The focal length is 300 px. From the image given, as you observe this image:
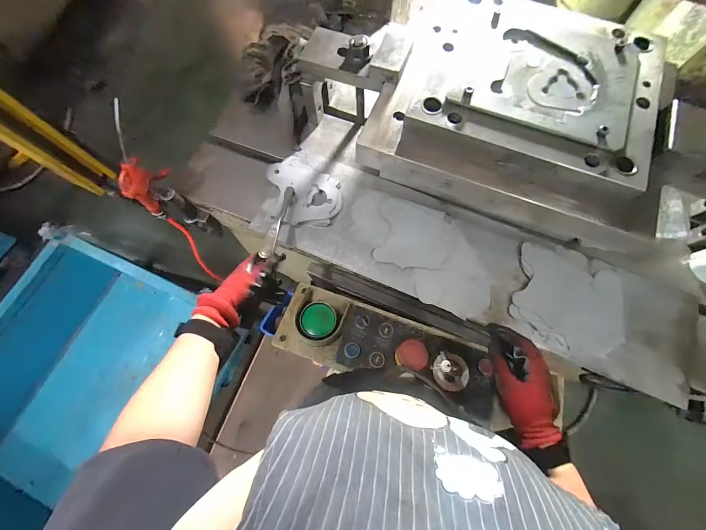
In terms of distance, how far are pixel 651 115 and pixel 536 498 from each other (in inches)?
19.64

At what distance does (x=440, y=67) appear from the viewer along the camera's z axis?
0.441m

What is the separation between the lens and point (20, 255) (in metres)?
1.532

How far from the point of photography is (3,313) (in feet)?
3.522

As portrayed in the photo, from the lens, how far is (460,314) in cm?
52.9

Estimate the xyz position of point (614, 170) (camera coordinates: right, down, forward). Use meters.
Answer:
(0.336, -0.122, 0.388)

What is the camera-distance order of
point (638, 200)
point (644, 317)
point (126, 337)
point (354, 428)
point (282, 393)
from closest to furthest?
point (354, 428) → point (638, 200) → point (644, 317) → point (282, 393) → point (126, 337)

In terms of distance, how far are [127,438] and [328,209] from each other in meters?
0.432

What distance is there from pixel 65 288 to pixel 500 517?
163.5 cm

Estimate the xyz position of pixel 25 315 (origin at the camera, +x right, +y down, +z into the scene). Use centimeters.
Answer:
(-123.3, 18.9, 113.7)

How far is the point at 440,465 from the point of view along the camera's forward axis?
22.6cm

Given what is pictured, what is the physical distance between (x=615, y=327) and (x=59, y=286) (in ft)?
5.799

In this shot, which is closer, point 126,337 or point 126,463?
point 126,463

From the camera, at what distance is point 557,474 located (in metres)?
0.354

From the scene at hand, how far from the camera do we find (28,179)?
70.07 inches

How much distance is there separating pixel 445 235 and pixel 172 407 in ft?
1.623

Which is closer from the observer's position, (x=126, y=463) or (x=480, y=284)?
(x=126, y=463)

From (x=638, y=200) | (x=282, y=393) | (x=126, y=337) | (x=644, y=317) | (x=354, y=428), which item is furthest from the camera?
(x=126, y=337)

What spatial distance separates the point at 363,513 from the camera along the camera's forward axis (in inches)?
7.51

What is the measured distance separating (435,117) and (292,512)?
449mm

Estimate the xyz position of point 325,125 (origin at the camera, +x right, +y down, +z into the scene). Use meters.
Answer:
(-0.060, -0.307, 0.667)

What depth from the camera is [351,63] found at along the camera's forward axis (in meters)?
0.512

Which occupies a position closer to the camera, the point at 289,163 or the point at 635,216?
the point at 635,216
